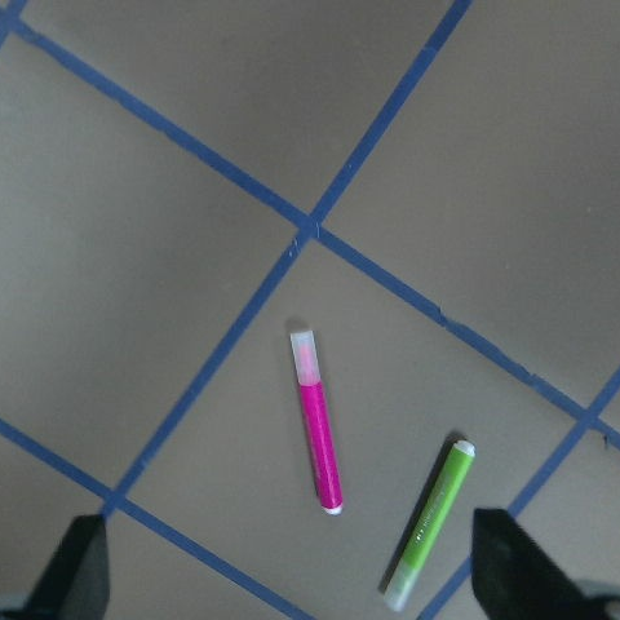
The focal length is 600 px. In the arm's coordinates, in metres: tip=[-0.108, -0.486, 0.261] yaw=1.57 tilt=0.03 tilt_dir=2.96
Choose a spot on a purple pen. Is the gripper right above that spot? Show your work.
Purple pen: pixel (323, 457)
Where the gripper would land: (258, 361)
Offset right in the image ≈ 0.044 m
Offset up in the image ≈ -0.068 m
Image right, in the arm's axes = (cos(yaw), sin(yaw)) = (cos(1.57), sin(1.57)) = (0.001, 1.000)
Image up, in the arm's axes = (-sin(yaw), cos(yaw)) = (-1.000, 0.001)
Move = offset right · image right + offset up · image up = 0.044 · (0.001, 1.000) + (-0.068) · (-1.000, 0.001) = (0.068, 0.044) m
Target = tip + move = (-0.108, -0.486) + (0.068, 0.044) = (-0.040, -0.442) m
Length of the move = √(0.068² + 0.044²) = 0.081 m
Lined up (within 0.02 m)? 0.081 ≥ 0.02, so no
